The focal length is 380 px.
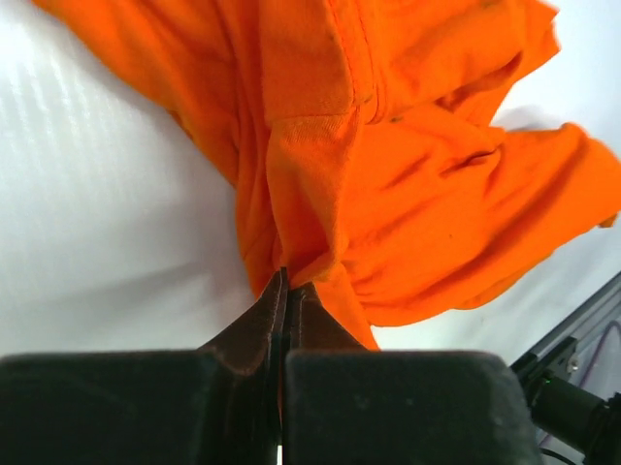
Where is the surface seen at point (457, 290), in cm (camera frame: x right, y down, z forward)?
(8.6, 3.1, 22.5)

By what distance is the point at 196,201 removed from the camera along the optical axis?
157 mm

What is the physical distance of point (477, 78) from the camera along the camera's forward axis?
18.2 centimetres

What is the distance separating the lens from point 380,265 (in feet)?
0.651

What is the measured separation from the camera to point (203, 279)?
0.550 feet

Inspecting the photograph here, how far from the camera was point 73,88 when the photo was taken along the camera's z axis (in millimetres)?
123

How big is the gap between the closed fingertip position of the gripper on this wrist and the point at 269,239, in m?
0.024

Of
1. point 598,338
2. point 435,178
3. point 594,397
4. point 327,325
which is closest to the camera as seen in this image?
point 327,325

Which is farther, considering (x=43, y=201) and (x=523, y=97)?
(x=523, y=97)

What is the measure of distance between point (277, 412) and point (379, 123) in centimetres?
14.5

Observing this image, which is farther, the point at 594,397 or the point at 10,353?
the point at 594,397

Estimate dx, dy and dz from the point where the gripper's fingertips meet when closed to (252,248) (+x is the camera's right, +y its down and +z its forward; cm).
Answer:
(-1.9, -1.4, 1.4)

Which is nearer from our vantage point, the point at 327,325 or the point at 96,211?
the point at 327,325

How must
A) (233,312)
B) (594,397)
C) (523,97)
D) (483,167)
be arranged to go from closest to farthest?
(233,312) → (483,167) → (523,97) → (594,397)

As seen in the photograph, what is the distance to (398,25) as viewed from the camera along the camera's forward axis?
0.530 ft

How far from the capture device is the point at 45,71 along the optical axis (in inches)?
4.64

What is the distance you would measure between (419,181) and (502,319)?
0.746 ft

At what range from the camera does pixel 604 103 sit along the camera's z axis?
14.31 inches

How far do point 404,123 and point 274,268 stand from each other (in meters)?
0.097

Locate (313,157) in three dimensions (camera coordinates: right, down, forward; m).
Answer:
(0.000, -0.026, 0.125)

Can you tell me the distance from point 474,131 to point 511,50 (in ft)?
0.152

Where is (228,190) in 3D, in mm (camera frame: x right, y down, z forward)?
(-36, -20, 164)

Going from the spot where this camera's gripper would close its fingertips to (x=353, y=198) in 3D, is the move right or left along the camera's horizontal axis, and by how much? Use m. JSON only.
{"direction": "right", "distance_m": 0.025}

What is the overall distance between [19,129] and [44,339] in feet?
0.243

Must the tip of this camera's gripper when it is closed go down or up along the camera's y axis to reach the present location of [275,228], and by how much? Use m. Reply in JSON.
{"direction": "up", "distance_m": 0.022}

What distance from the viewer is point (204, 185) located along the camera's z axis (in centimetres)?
15.7

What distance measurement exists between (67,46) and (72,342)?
0.104m
